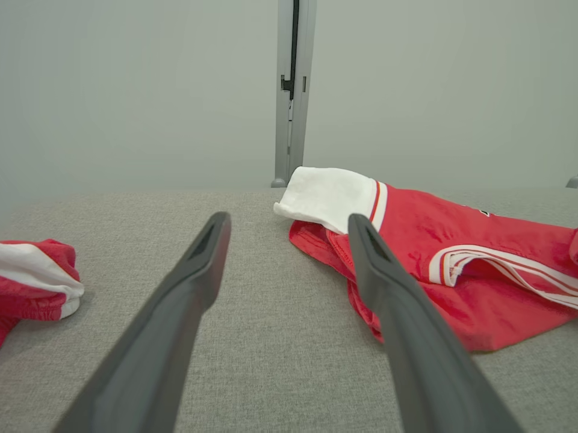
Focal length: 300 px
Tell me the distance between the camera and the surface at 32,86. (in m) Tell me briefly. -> It's 0.594 meters away.
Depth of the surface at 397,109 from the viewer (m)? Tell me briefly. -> The depth is 0.760 meters.
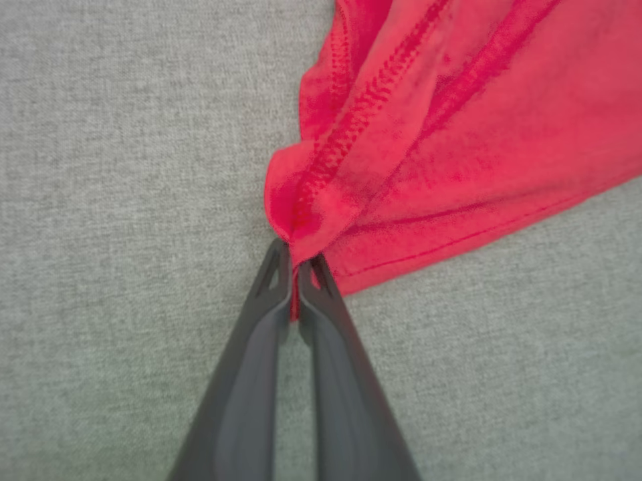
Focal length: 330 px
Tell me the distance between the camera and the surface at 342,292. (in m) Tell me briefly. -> It's 0.104 meters away.
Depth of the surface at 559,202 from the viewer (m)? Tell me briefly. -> The depth is 0.129 meters.
